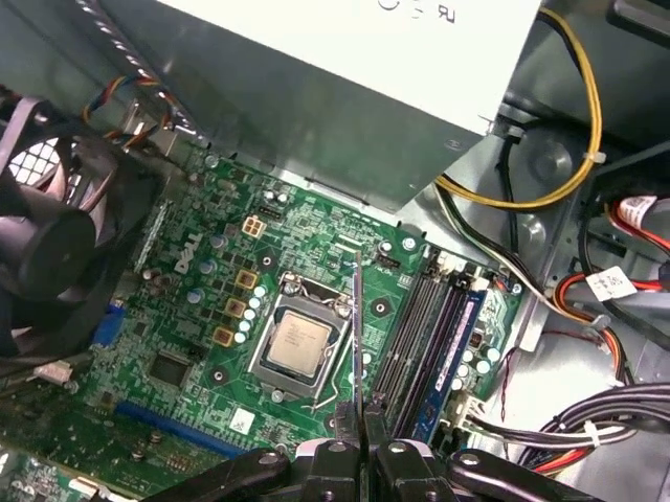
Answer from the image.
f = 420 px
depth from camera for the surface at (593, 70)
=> 20.8 cm
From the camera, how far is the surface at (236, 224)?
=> 25.5 cm
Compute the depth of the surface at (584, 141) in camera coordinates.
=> 27.5 cm
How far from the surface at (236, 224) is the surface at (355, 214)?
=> 7.4 cm
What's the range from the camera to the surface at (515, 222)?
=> 26.8 cm
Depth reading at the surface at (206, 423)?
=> 24.8 cm
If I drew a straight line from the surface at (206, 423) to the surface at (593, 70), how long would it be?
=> 28.7 cm
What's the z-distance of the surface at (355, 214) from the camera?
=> 25.8 cm
